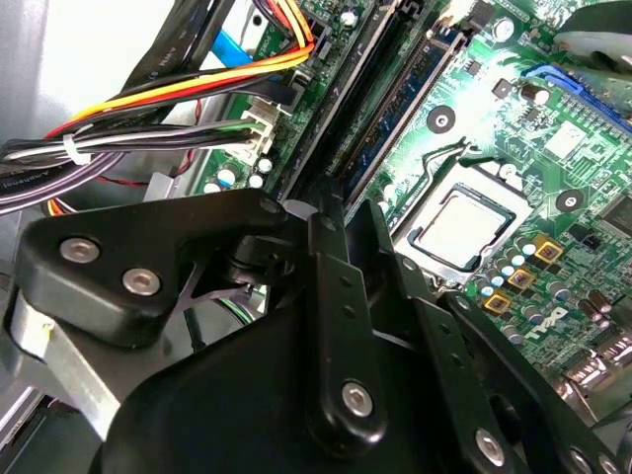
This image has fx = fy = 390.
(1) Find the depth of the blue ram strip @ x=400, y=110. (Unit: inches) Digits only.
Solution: 6
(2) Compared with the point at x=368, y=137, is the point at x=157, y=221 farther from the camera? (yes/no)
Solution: No
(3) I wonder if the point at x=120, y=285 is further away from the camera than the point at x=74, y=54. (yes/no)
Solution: No
